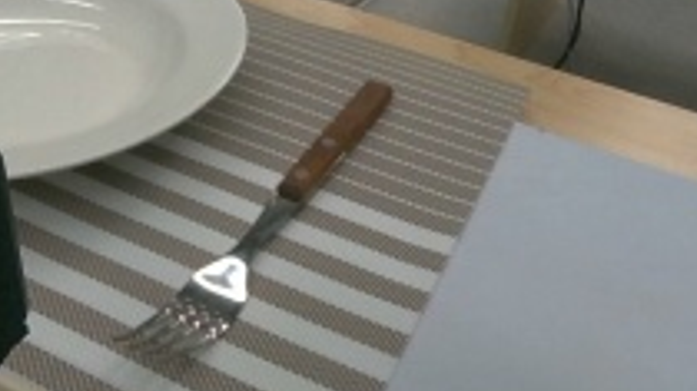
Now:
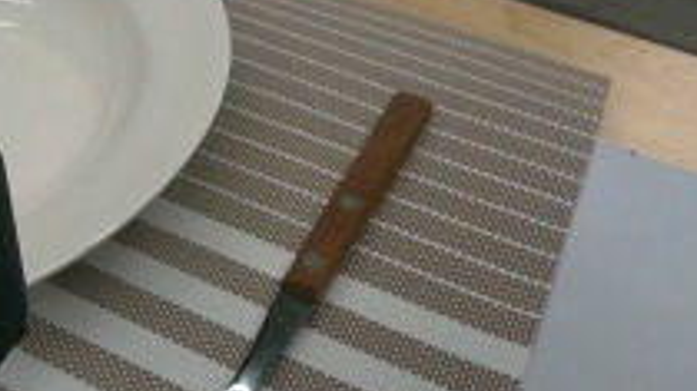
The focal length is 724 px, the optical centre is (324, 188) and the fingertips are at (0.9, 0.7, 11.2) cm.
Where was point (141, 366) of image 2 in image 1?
[171, 234]
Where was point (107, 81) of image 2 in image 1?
[152, 62]
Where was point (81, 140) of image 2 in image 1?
[131, 96]
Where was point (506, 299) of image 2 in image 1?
[441, 210]
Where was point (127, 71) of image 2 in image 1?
[167, 56]
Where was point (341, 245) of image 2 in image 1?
[322, 167]
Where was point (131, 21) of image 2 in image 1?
[173, 23]
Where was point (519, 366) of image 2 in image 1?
[447, 248]
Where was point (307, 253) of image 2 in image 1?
[297, 168]
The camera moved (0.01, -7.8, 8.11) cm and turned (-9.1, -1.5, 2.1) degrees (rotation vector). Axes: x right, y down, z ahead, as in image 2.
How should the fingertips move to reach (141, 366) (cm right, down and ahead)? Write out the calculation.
Match in image 1: (171, 234)
Lens distortion: small
Without the rotation = (171, 234) rotated by (9.1, 1.5, -2.1) degrees = (190, 124)
Parallax in y = 124 - 366 = -242 px
Pixels from centre = 124 - 188 = -64 px
Depth = (focal length * move down - pixels from centre * move ahead) / parallax = (724 * (-7.8) - (-64) * 8.11) / (-242) = (-5647.2 - (-519.04)) / (-242) = -5128.16 / (-242) = 21.2 cm
Right of the camera = (x - centre x) * depth / focal length = (141 - 324) * 21.2 / 724 = -5.4 cm
Down from the camera = (y - centre y) * depth / focal length = (366 - 188) * 21.2 / 724 = 5.2 cm
Offset = (right, down, depth) - fingertips = (-5.4, 5.2, 21.2) - (0.9, 0.7, 11.2) = (-6.3, 4.5, 10.0) cm
Between the fingers? no
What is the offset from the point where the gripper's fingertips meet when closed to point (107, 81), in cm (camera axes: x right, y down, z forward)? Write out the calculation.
Match in image 1: (152, 62)
Lens distortion: small
Without the rotation = (152, 62) rotated by (9.1, 1.5, -2.1) degrees = (159, -53)
Parallax in y = -53 - 81 = -134 px
Pixels from centre = -53 - 188 = -241 px
Depth = (focal length * move down - pixels from centre * move ahead) / parallax = (724 * (-7.8) - (-241) * 8.11) / (-134) = (-5647.2 - (-1954.51)) / (-134) = -3692.69 / (-134) = 27.6 cm
Right of the camera = (x - centre x) * depth / focal length = (107 - 324) * 27.6 / 724 = -8.3 cm
Down from the camera = (y - centre y) * depth / focal length = (81 - 188) * 27.6 / 724 = -4.1 cm
Offset = (right, down, depth) - fingertips = (-8.3, -4.1, 27.6) - (0.9, 0.7, 11.2) = (-9.2, -4.8, 16.4) cm
Between the fingers? no
